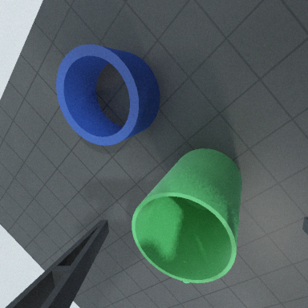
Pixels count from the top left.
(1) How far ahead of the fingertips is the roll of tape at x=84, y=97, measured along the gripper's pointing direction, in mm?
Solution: 167 mm
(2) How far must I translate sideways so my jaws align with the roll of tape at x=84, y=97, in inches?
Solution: Left: 4.8 in
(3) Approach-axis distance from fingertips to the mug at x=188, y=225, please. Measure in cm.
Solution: 12.3 cm
